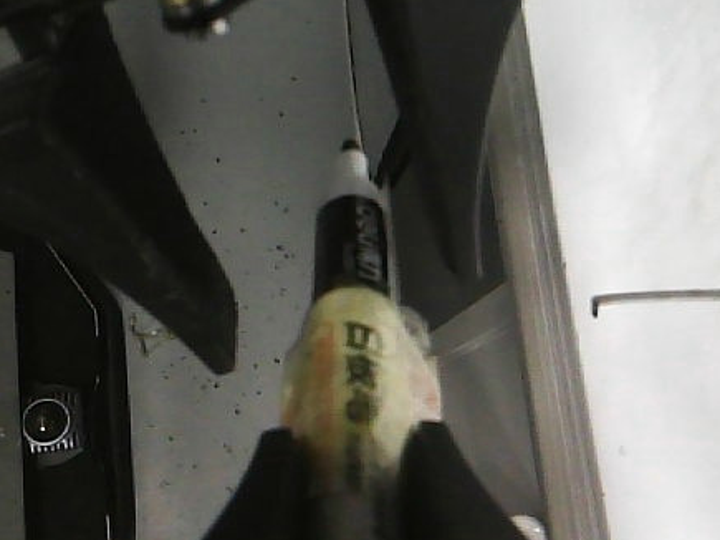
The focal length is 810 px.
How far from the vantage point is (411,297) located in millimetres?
608

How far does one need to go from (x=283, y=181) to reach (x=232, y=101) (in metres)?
0.141

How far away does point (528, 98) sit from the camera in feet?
0.926

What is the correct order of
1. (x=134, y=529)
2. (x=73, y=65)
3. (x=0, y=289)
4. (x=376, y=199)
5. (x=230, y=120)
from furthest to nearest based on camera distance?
1. (x=230, y=120)
2. (x=134, y=529)
3. (x=0, y=289)
4. (x=376, y=199)
5. (x=73, y=65)

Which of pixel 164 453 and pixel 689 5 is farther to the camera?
pixel 164 453

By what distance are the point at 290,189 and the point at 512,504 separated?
769 mm

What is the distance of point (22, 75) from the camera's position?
11.3cm

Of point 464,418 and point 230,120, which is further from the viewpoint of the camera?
point 230,120

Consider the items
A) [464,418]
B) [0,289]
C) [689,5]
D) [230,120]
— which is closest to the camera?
[689,5]

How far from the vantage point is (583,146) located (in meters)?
0.268

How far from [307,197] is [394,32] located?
3.370 ft

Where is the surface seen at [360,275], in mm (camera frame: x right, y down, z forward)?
(0, 1, 137)

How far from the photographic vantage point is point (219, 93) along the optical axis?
1.166 metres

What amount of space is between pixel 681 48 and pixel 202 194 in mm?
926

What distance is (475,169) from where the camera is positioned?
14.0cm

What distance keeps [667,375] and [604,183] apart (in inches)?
2.50

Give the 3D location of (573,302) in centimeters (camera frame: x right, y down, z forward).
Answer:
(7.0, 1.1, 26.5)

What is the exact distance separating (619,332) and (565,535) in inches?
2.58

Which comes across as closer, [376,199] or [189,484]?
[376,199]

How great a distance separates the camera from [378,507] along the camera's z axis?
3.95 inches

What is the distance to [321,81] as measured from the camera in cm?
118.8

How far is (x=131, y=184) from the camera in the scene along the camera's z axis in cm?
12.9

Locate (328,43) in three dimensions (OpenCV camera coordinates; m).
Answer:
(-0.047, -0.336, 1.204)
